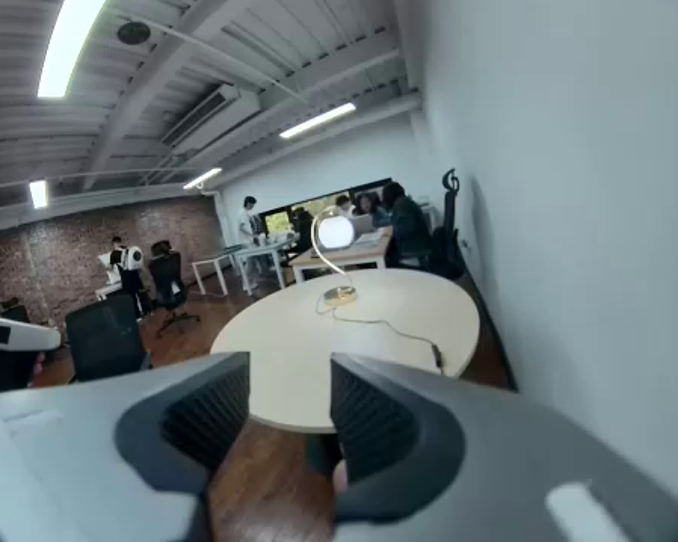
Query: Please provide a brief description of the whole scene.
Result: A gripper faces a pale round table on which a lit lamp with a curved stem and a trailing cord stands. Behind it, several people are gathered around tables near a window, with office chairs and a brick wall to the left. Bright light fixtures hang from the ceiling, and a plain pale wall runs along the right side.
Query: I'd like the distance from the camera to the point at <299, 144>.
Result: Roughly 3.84 meters
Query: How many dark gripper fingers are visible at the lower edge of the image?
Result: There are two dark gripper fingers visible.
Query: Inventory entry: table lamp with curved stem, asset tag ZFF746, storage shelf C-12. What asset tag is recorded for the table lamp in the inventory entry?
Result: Asset tag ZFF746
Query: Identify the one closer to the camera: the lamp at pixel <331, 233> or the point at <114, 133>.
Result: The lamp at pixel <331, 233>
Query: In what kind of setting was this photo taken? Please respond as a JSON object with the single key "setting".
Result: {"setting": "indoor office or workspace"}
